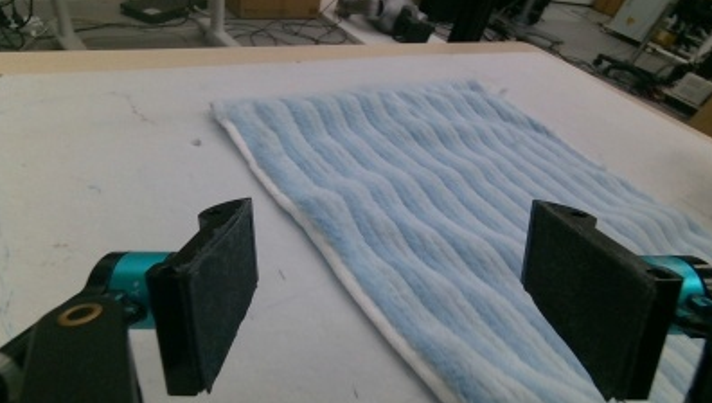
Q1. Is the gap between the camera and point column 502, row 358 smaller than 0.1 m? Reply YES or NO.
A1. NO

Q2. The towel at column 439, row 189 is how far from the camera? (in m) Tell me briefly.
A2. Its depth is about 0.244 m.

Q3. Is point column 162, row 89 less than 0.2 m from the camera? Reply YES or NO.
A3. NO

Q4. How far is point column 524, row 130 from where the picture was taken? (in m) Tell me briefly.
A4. It's roughly 0.341 m from the lens.

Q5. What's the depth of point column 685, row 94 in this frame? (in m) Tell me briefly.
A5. Looks like 2.728 m.

